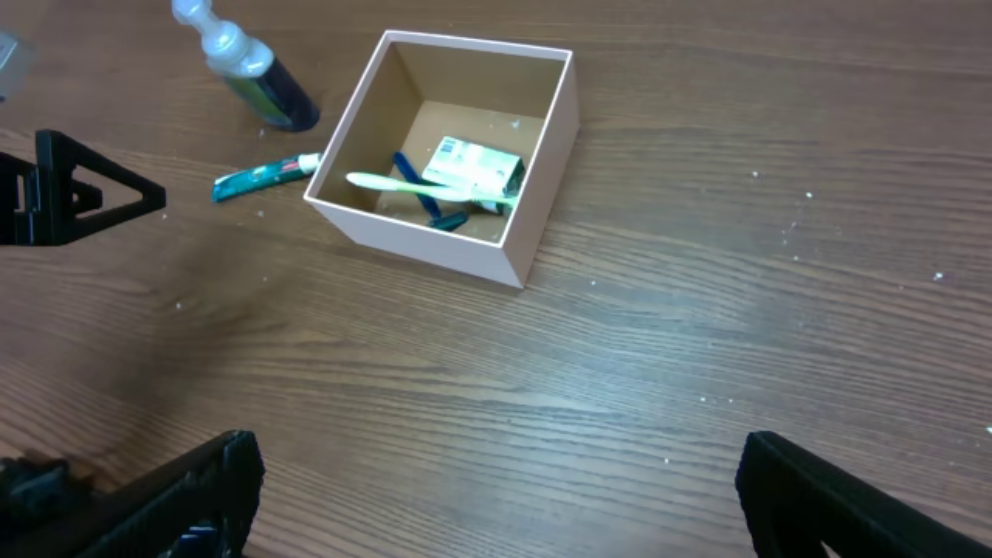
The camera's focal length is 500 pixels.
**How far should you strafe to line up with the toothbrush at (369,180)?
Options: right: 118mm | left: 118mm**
left: 118mm

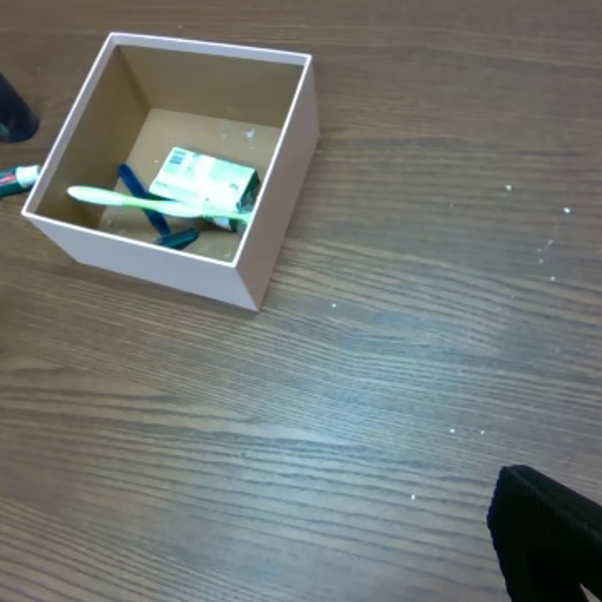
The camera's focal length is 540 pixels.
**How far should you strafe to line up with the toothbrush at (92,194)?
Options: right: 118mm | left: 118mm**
left: 118mm

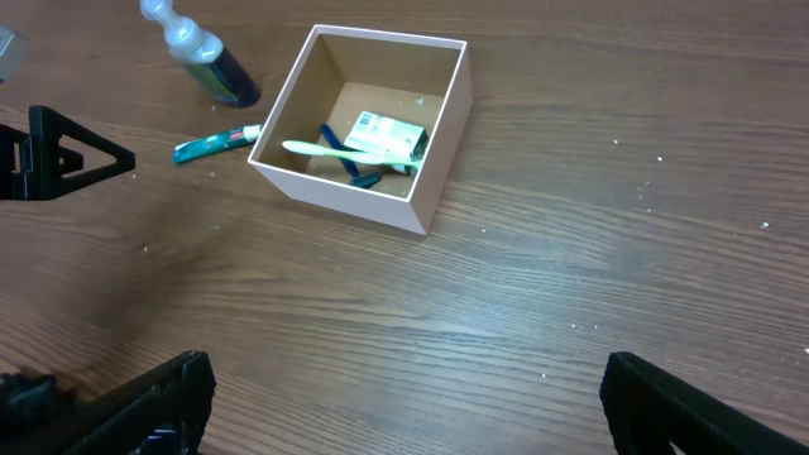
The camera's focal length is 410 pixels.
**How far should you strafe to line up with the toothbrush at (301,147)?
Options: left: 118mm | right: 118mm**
left: 118mm

